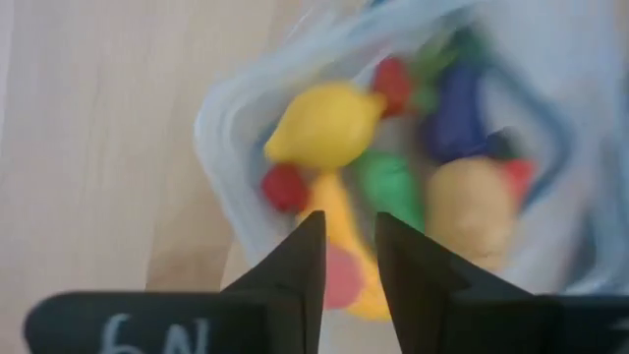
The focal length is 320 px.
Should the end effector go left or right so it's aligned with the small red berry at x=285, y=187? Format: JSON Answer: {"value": "left"}
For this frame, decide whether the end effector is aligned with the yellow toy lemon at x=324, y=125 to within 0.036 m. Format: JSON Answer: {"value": true}
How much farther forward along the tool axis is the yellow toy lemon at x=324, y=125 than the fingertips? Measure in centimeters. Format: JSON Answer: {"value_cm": 5.8}
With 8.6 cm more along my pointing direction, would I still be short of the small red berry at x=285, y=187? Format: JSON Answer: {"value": false}
